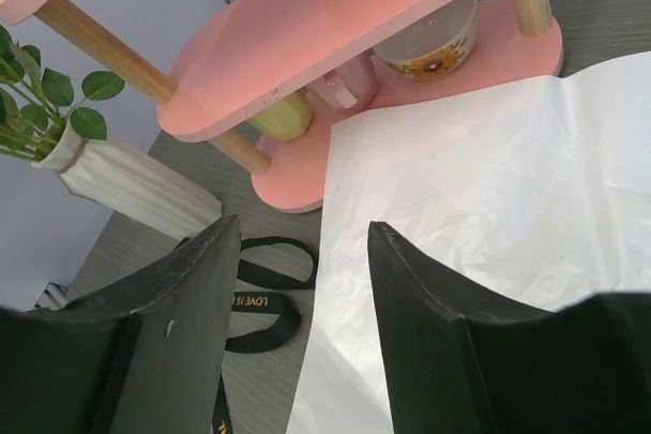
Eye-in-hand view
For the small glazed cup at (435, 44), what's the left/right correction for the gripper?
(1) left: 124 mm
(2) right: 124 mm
2
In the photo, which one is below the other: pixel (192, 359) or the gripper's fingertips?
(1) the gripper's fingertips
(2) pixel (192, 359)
2
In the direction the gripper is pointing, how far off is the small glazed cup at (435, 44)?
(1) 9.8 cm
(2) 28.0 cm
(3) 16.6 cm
2
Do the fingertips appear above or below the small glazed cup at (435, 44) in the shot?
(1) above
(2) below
2
